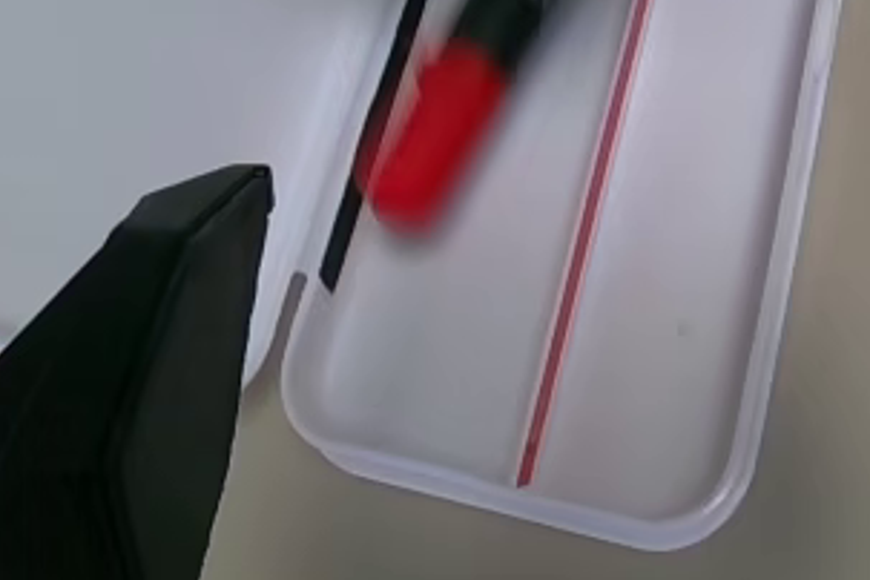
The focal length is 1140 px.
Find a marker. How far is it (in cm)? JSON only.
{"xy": [463, 81], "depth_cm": 22.3}
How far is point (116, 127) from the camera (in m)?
0.198
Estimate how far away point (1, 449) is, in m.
0.078
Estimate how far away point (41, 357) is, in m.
0.086
